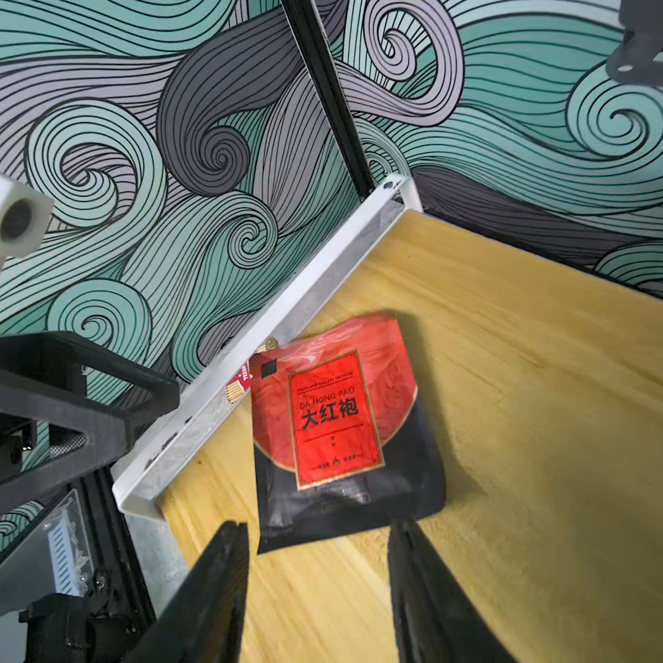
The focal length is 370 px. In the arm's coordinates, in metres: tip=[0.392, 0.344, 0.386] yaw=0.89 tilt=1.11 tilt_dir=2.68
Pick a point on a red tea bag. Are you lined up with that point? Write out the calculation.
Red tea bag: at (335, 425)
Spot straight below the gripper: (370, 557)
Error right in the picture ≈ -0.009 m
Error up in the picture ≈ 0.046 m
Picture right, in the arm's axes = (cos(yaw), sin(yaw)) = (cos(0.89), sin(0.89)) = (0.629, 0.777)
Picture up, in the arm's axes = (-sin(yaw), cos(yaw)) = (-0.777, 0.629)
Move = error right * picture right + error up * picture up = -0.009 * (0.629, 0.777) + 0.046 * (-0.777, 0.629) = (-0.041, 0.022) m
Target = tip + move = (0.392, 0.344) + (-0.041, 0.022) = (0.351, 0.366) m
Length of the move = sqrt((-0.041)^2 + 0.022^2) = 0.047 m
Lined up (within 0.02 m)? 0.047 >= 0.02, so no
